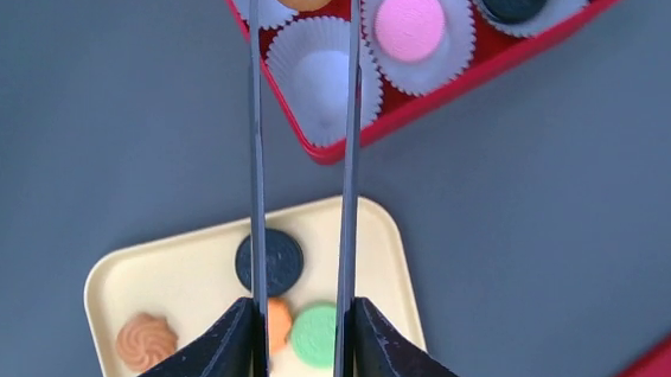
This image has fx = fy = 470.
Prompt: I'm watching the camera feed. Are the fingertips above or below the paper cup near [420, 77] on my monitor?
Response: In the 2D image, the fingertips are below the paper cup near [420, 77].

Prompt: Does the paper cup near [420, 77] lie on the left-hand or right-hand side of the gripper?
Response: Right for the paper cup near [420, 77].

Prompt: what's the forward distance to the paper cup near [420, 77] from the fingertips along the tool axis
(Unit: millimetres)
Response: 184 millimetres ahead.

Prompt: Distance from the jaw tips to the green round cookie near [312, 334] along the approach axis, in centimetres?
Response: The green round cookie near [312, 334] is 7.6 centimetres ahead.

